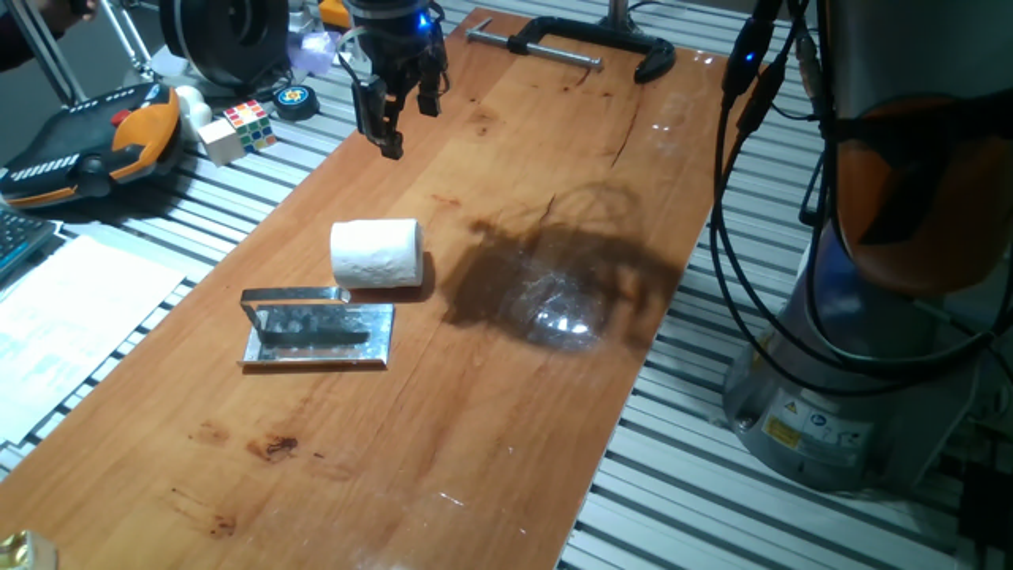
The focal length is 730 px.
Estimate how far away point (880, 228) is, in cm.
49.2
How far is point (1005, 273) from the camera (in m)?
0.48
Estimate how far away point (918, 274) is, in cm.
49.1
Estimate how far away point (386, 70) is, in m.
0.73
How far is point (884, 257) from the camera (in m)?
0.50
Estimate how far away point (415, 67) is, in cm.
77.3
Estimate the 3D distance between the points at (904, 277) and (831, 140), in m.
0.11
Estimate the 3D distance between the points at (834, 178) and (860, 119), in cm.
4.8
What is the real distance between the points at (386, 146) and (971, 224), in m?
0.55
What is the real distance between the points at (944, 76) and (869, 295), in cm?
15.9
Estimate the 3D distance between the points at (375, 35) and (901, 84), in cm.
46.5
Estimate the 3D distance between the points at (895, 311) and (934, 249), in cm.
6.1
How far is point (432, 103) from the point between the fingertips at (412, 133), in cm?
4.4
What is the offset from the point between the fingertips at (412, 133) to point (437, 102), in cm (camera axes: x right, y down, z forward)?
2.9, -3.8, 0.6
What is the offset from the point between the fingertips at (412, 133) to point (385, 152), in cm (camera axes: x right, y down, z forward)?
-2.5, 2.9, -3.8
